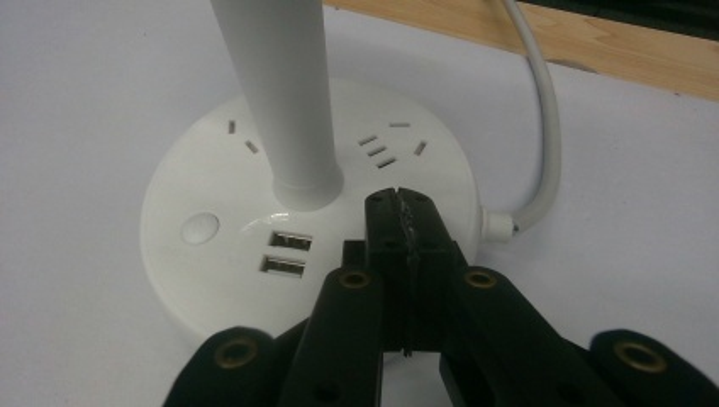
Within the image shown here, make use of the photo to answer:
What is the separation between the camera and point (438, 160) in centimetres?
13.3

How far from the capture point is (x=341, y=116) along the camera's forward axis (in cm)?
14.5

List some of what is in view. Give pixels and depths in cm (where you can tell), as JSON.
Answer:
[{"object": "white cable", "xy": [550, 128]}, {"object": "stem", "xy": [280, 94], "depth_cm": 8.6}, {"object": "round button", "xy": [200, 229], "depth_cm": 11.9}]

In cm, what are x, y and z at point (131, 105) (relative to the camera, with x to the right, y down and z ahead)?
(-12.2, -5.2, 19.6)

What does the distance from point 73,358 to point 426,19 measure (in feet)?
0.932

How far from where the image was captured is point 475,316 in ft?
0.201

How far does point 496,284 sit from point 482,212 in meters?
0.060

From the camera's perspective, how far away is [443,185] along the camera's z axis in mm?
127

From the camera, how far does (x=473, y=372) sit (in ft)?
0.208

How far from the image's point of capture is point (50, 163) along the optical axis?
175mm

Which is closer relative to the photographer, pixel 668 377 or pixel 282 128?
pixel 668 377

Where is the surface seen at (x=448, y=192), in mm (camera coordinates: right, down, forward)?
(30, -4, 125)

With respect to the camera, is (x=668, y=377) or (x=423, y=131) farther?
(x=423, y=131)

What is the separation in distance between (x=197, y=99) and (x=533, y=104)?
0.178m

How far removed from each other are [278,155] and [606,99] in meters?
0.181

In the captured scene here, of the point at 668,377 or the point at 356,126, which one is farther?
the point at 356,126

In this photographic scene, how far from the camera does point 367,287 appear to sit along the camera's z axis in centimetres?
6.9

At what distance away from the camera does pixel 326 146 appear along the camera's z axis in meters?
0.106
